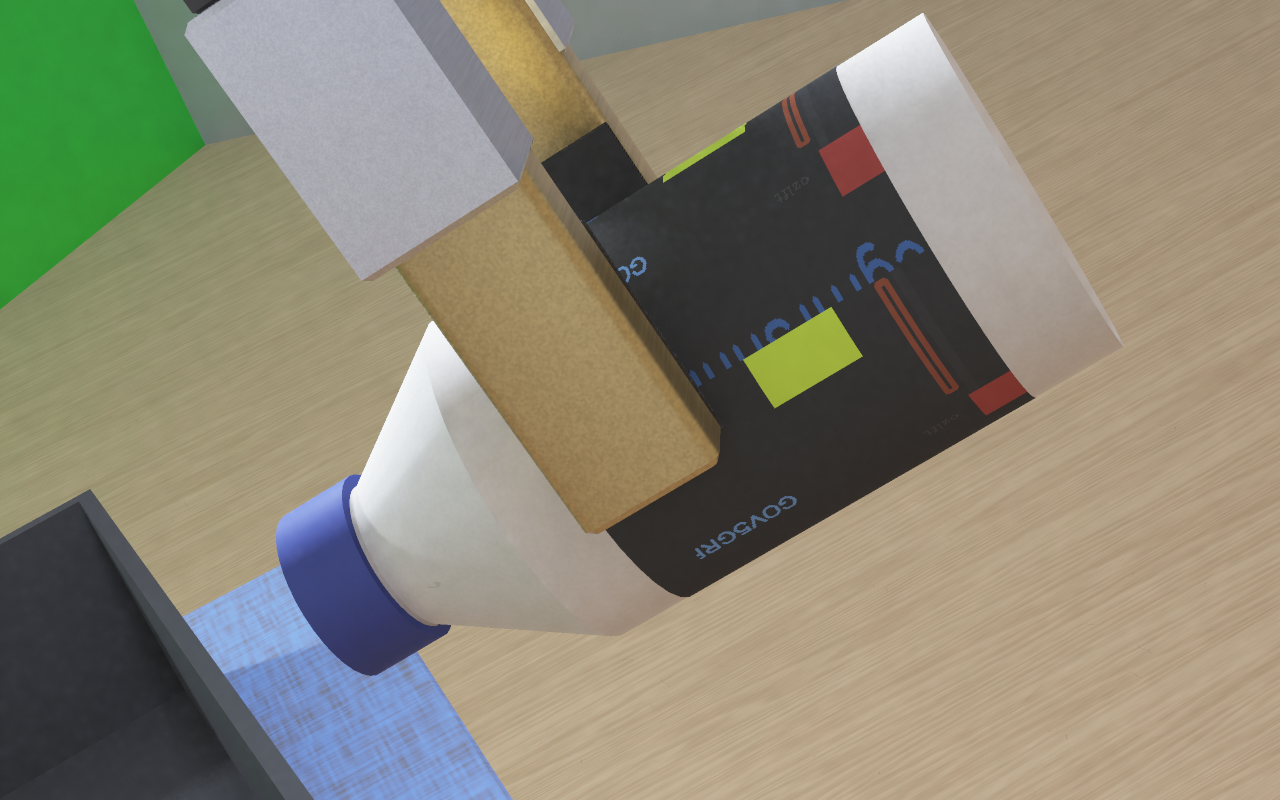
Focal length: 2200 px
Input: what is distance of the bottle at (794, 323) to the camera
Output: 12.2 inches.
Input: How much distance lies between the bottle at (794, 323) and the surface at (255, 484), point to point?
Output: 117.4 inches.
Input: At what distance from the camera does the surface at (515, 335) appear?
Output: 11.6 inches.
Input: Depth of the surface at (457, 0) from the viewer?
Output: 14.0 inches.
Input: Does the surface at (844, 393) or the surface at (123, 613) sit farther from the camera?
Output: The surface at (123, 613).
Input: Check whether the surface at (255, 484) lies at a greater depth than the surface at (796, 211). (Y/N)
Output: Y.
